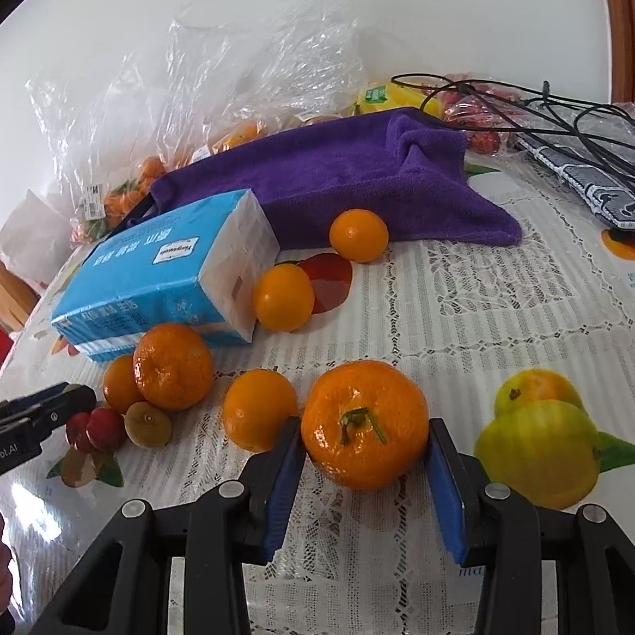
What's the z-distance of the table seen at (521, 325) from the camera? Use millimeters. roughly 149 millimeters
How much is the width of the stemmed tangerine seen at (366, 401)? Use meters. roughly 0.042 meters
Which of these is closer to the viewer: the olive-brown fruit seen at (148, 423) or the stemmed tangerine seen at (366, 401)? the stemmed tangerine
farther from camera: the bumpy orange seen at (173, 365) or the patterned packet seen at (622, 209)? the patterned packet
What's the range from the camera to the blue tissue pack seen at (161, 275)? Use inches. roughly 5.5 inches
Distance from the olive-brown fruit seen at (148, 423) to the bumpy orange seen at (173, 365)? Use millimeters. roughly 33 millimeters
